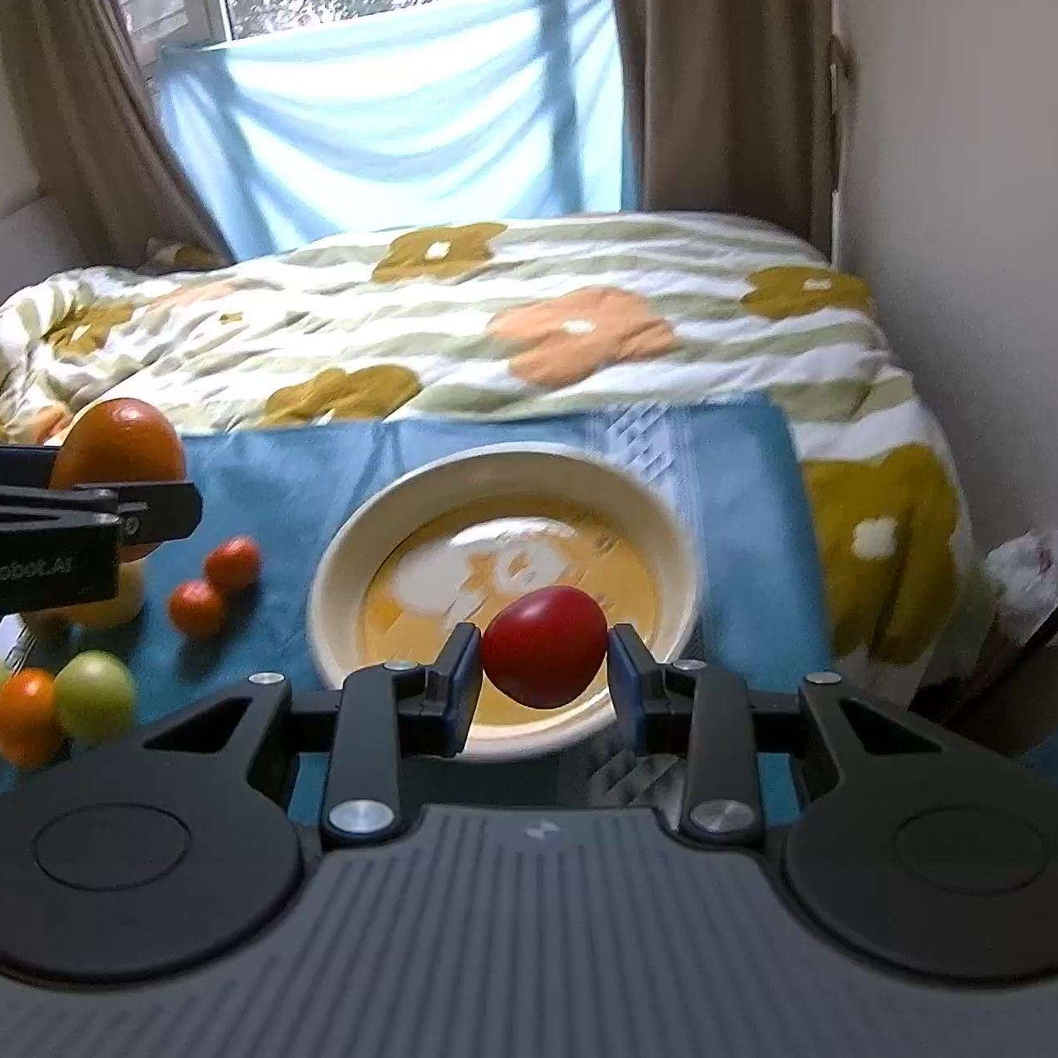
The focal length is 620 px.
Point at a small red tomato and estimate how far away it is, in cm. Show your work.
Location: (542, 649)
Edge pixels: (502, 690), (592, 600)
Size in the image = sqrt((592 - 502)^2 + (690 - 600)^2) = 127 px
Physical size ≈ 3.0 cm
Distance from the camera = focal length * physical size / size in the image = 620 * 3.0 / 127 = 14.6 cm
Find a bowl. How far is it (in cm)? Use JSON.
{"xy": [483, 479], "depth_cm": 38.4}
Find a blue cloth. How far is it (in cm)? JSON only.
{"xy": [483, 106], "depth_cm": 137.0}
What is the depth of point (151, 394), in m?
0.991
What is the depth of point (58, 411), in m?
0.951
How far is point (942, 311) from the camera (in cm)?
86.5
